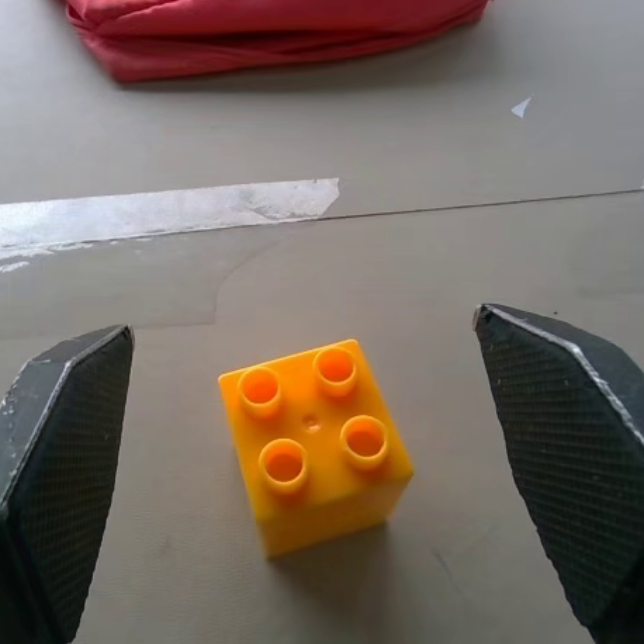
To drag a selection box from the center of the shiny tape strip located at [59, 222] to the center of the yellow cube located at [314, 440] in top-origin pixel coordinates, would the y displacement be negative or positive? Positive
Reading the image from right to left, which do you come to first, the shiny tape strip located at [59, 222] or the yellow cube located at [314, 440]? The yellow cube
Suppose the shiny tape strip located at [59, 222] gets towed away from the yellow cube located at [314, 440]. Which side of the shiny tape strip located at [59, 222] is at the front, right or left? Left
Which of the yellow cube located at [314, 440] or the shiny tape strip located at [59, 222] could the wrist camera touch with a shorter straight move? The yellow cube
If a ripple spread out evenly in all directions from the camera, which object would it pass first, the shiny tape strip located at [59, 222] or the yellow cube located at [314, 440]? The yellow cube
